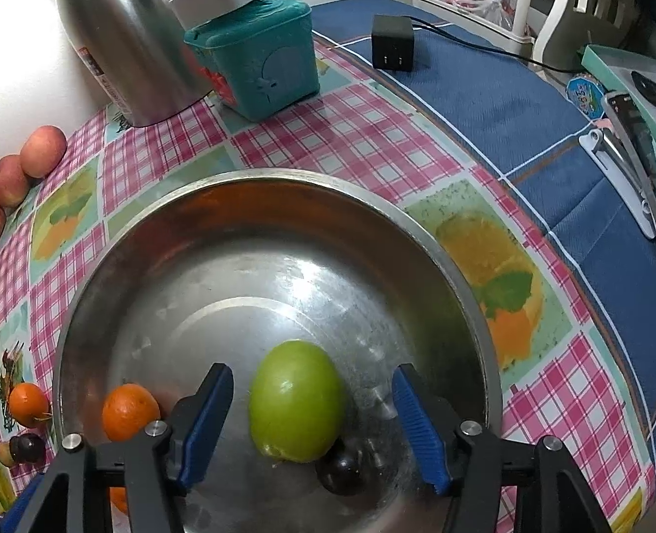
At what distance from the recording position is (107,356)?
5.72 inches

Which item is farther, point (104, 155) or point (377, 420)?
point (104, 155)

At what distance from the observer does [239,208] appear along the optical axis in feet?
0.520

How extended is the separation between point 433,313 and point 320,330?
5.6cm

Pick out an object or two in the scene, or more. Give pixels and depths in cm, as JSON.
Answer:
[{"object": "dark plum", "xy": [342, 465], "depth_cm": 10.1}, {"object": "green fruit", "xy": [295, 401], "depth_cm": 10.2}, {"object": "steel bowl", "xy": [474, 308], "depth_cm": 11.2}]

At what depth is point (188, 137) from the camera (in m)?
0.224

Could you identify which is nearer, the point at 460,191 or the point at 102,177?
the point at 460,191

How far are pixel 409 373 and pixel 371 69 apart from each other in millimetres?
263

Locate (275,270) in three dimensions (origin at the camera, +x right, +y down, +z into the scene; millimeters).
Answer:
(-29, 2, 163)

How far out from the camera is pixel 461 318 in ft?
0.371

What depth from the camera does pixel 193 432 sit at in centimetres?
6.8

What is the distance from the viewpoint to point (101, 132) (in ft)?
0.881

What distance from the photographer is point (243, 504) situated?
11.4 cm

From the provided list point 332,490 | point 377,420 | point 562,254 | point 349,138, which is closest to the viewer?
point 332,490

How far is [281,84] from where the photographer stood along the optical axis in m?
0.197

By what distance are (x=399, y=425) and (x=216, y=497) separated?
104 mm

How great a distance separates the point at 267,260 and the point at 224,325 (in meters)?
0.043

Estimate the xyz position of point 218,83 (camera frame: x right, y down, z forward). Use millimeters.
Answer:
(-82, -144, 192)
